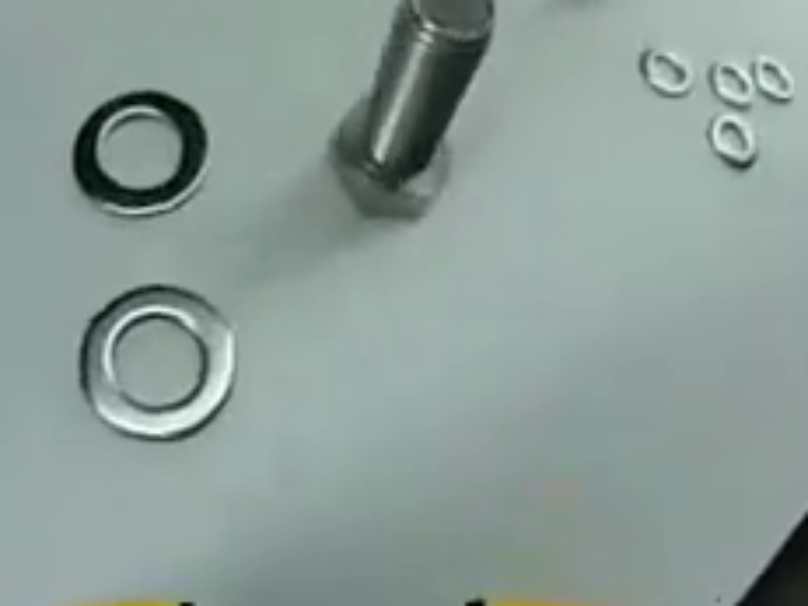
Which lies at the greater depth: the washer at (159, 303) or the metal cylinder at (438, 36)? washer
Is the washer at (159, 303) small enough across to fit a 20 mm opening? no
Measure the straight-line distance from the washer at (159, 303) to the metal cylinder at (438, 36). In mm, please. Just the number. 90
